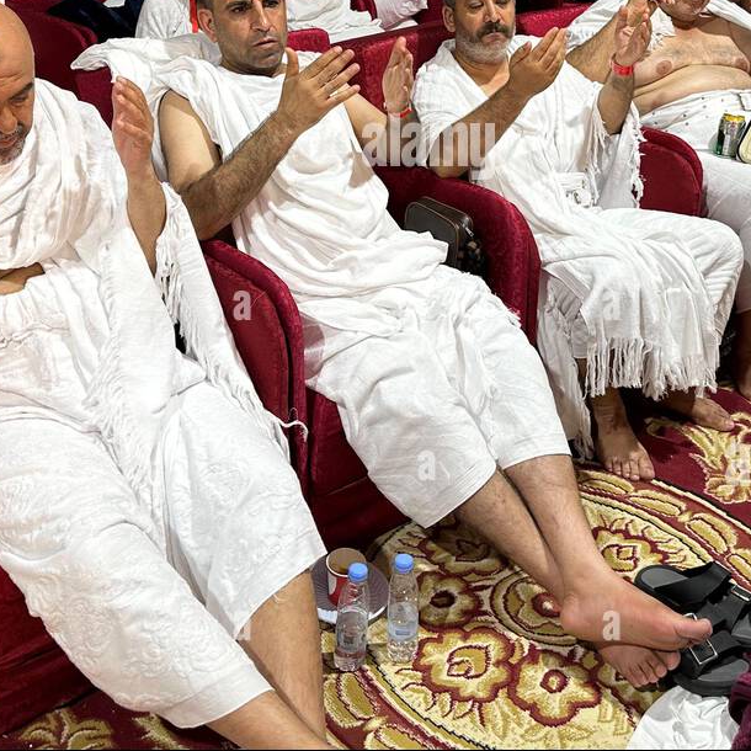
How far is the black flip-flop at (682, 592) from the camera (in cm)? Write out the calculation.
Opposite edges: (633, 583), (732, 576)
Real size ~ 20.0 cm
Size in pixels = sqrt((732 - 633)**2 + (583 - 576)**2) = 99 px
Focal length ~ 1190 px
Depth = focal length * real size / size in pixels = 1190 * 20.0 / 99 = 240.4 cm
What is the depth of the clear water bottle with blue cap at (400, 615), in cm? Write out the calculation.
Opposite edges: (403, 552), (402, 664)
Real size ~ 22.6 cm
Size in pixels = sqrt((403 - 402)**2 + (664 - 552)**2) = 112 px
Depth = focal length * real size / size in pixels = 1190 * 22.6 / 112 = 240.1 cm
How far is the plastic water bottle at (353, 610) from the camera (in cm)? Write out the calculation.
Opposite edges: (356, 562), (348, 672)
Real size ~ 21.9 cm
Size in pixels = sqrt((356 - 348)**2 + (672 - 562)**2) = 110 px
Depth = focal length * real size / size in pixels = 1190 * 21.9 / 110 = 236.9 cm
